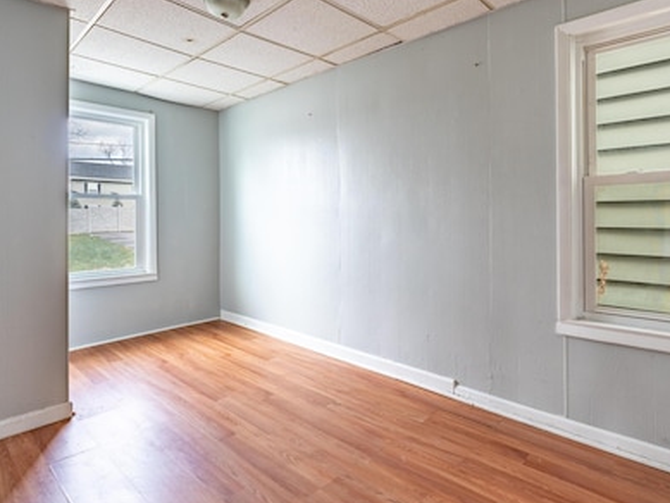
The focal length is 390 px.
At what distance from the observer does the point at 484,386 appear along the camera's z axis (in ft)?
7.96

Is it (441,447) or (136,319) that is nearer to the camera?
(441,447)

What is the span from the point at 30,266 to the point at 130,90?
7.34 ft

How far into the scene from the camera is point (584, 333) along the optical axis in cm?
197

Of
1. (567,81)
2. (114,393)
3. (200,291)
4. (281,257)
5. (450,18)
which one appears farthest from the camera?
(200,291)

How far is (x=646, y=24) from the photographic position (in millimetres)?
1742

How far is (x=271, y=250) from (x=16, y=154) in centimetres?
212

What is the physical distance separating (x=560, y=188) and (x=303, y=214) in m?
2.24

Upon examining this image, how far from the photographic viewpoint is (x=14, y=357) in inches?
95.4

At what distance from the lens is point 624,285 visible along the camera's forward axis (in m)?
1.99

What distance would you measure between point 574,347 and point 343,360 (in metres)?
1.82

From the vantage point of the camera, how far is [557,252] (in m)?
2.05

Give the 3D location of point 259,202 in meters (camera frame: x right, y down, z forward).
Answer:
(-0.76, -0.53, 4.16)

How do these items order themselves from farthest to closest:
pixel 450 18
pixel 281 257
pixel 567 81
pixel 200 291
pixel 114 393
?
pixel 200 291 → pixel 281 257 → pixel 114 393 → pixel 450 18 → pixel 567 81

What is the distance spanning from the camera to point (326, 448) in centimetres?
211

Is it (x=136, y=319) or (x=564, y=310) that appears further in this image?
(x=136, y=319)

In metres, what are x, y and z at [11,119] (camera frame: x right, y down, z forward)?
(-1.79, -0.75, 2.34)

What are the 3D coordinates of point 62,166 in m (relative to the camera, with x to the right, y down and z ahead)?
(-1.61, -0.53, 2.50)

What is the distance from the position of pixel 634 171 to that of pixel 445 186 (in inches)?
41.3

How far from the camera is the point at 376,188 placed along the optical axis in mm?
3011

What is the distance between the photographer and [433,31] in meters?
2.52

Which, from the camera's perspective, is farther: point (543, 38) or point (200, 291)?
point (200, 291)

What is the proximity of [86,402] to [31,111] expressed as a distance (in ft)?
5.99
